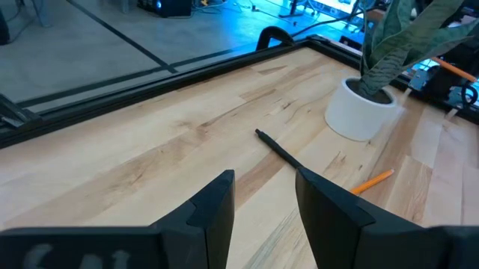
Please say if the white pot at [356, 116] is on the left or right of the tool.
right

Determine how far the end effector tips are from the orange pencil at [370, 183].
28.7 centimeters

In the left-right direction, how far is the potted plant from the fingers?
right: 21.0 centimeters

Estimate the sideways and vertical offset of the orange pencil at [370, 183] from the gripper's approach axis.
right: 16.8 centimeters, down: 12.1 centimeters

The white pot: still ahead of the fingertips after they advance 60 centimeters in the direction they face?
nope

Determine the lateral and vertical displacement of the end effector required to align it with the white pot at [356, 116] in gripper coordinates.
right: 17.5 centimeters, down: 4.7 centimeters

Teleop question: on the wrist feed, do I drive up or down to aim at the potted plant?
up

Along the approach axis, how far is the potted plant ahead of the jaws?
25.4 centimeters

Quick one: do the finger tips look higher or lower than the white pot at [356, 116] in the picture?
lower

